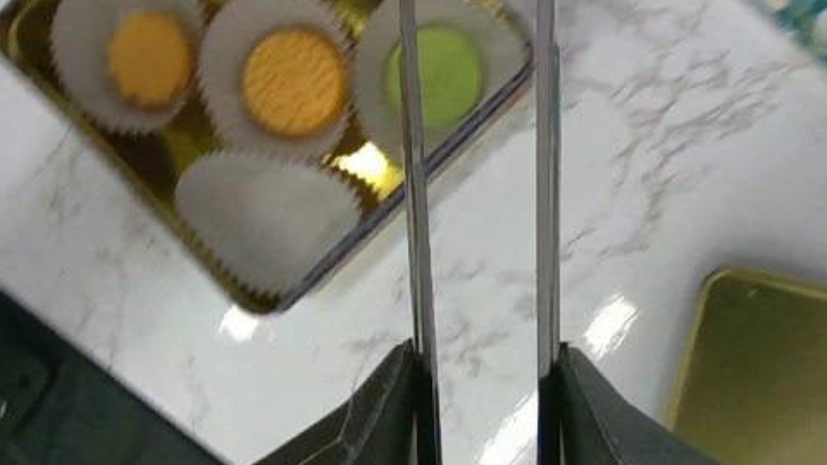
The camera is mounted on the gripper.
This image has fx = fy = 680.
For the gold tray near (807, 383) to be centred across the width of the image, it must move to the left.
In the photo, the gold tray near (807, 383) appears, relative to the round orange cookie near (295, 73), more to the right.
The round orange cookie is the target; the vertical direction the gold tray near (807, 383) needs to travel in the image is up.
